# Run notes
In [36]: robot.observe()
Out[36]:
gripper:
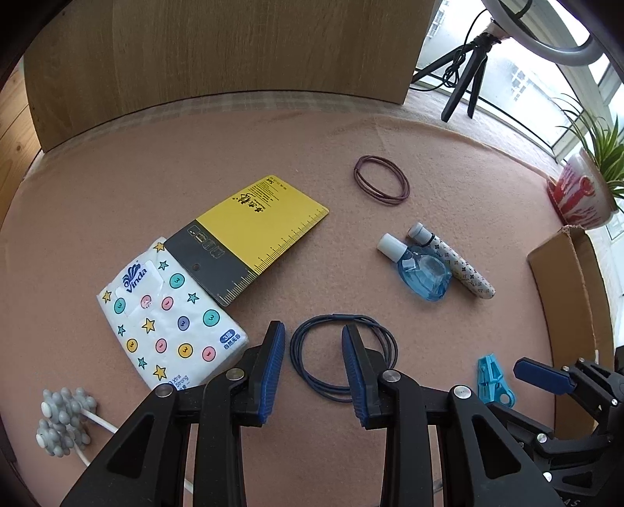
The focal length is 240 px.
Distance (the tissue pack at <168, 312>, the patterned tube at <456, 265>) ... 17.2 cm
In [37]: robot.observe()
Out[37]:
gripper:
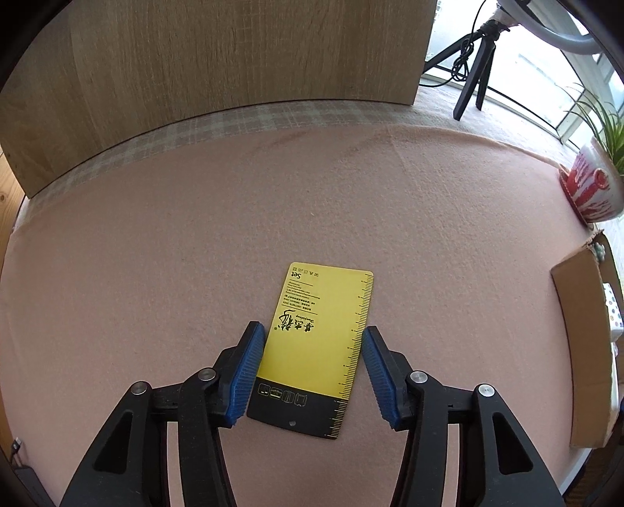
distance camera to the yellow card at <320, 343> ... 11.5 cm
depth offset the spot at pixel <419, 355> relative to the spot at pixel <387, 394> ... 5.7 cm
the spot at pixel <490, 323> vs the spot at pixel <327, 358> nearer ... the spot at pixel <327, 358>
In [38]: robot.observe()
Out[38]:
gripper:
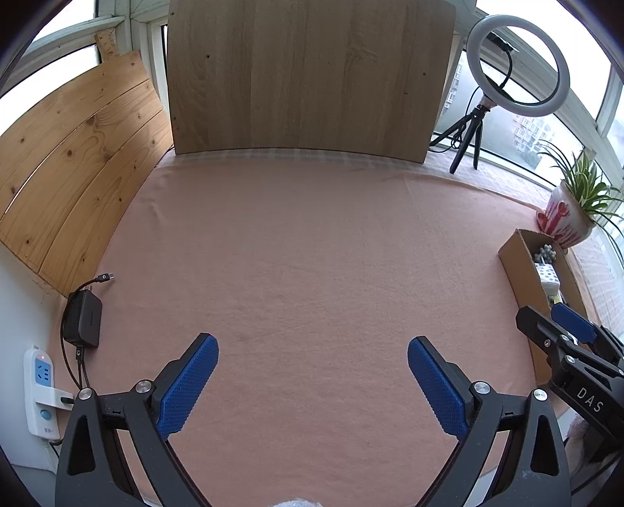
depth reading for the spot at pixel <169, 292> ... 24.8 cm
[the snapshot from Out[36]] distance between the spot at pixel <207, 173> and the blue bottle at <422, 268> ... 16.7 cm
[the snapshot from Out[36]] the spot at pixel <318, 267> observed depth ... 14.5 cm
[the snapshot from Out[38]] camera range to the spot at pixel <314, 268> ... 28.7 cm
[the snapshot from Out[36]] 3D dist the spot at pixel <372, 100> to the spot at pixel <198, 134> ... 22.5 cm
